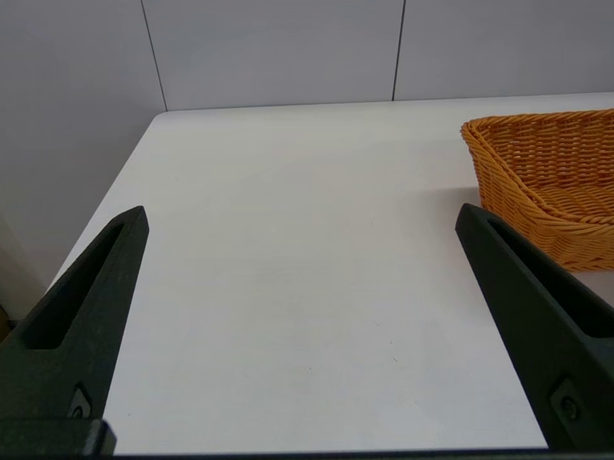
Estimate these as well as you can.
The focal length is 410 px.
1. Could you estimate how far point (229,263) is from the camera?
(A) 66.1 cm
(B) 41.5 cm
(C) 105.4 cm
(B) 41.5 cm
2. Give an estimate of the distance between point (192,408) and point (281,85).
(A) 25.6 cm
(B) 37.1 cm
(C) 53.6 cm
(C) 53.6 cm
3. Estimate the depth separation of point (379,440) relative to point (543,360).
(A) 19.7 cm
(B) 11.0 cm
(C) 6.2 cm
(A) 19.7 cm
4. How far is point (576,412) from me, looking through this camera?
(A) 4.2 cm
(B) 7.9 cm
(B) 7.9 cm
5. Based on this photo, what's the distance between point (576,412) and point (379,440)?
(A) 23.5 cm
(B) 13.5 cm
(A) 23.5 cm
6. distance from camera to point (211,26)?
(A) 43.9 cm
(B) 61.8 cm
(B) 61.8 cm
7. How far apart are point (211,26) and point (543,360) in real space, point to point?
(A) 65.7 cm
(B) 139.1 cm
(A) 65.7 cm
